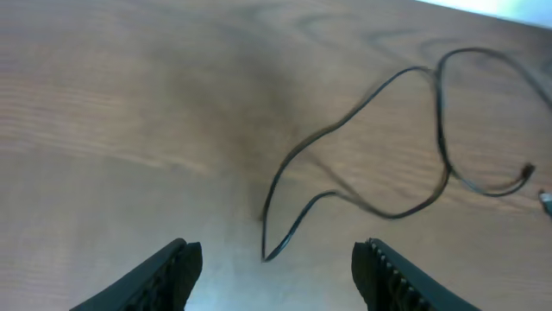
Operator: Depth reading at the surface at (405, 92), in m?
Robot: 0.433
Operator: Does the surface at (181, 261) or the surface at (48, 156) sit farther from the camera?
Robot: surface at (48, 156)
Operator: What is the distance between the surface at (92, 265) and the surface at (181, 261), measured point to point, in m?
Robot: 0.299
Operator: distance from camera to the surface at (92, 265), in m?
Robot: 0.308
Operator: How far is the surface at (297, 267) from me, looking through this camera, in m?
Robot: 0.342
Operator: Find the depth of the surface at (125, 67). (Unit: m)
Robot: 0.372
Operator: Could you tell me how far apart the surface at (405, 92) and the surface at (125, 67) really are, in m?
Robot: 0.407
